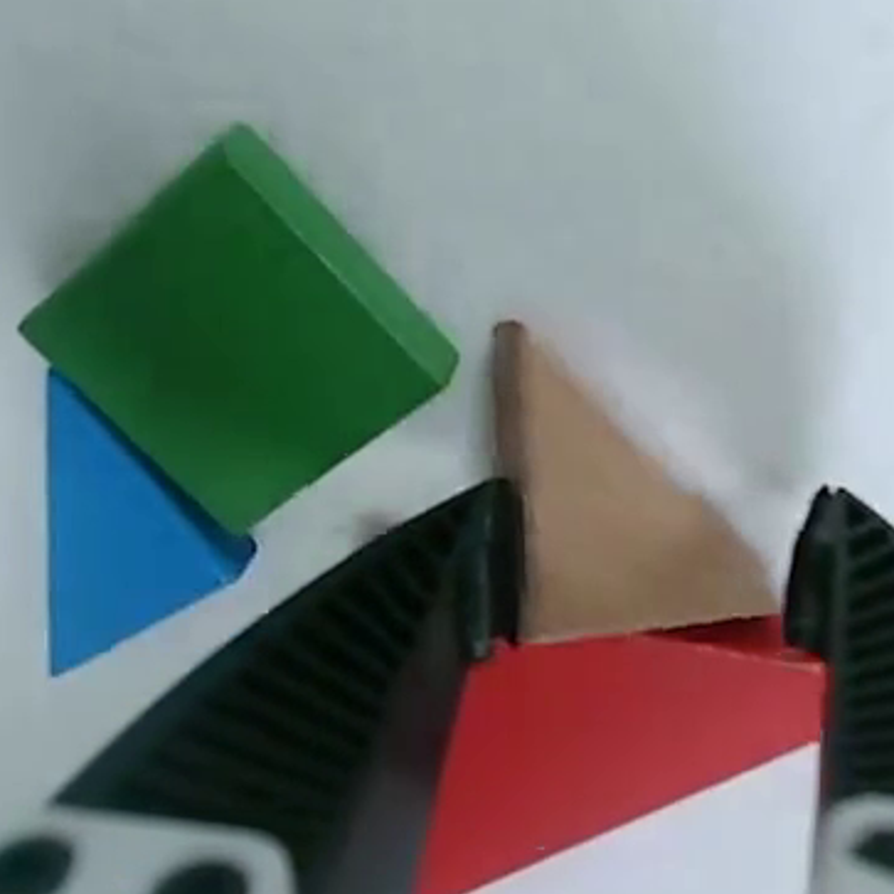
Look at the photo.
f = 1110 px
[request] For an arm entering from the left edge of the camera's view, which of the red triangle at (579,737) or the green square is first in line?
[reply] the green square
[request] After mirroring the image top-to-bottom, which would appear higher, the green square or the tan triangle at (629,552)?
[reply] the tan triangle
[request] Would a left-to-right scan of this photo reach the green square before the tan triangle at (629,552)?
[reply] yes
[request] Sweeping upward from the bottom border of the picture, would the blue triangle at (136,552) be reached before the green square?
[reply] yes
[request] Sweeping a ruler's edge bottom-to-top across the picture, which object does it meet first, the tan triangle at (629,552) or the red triangle at (579,737)?
[reply] the red triangle
[request] If we want the blue triangle at (136,552) and the red triangle at (579,737) less likely to touch, which way should the red triangle at (579,737) be nudged sideways in the picture, left or right?
[reply] right
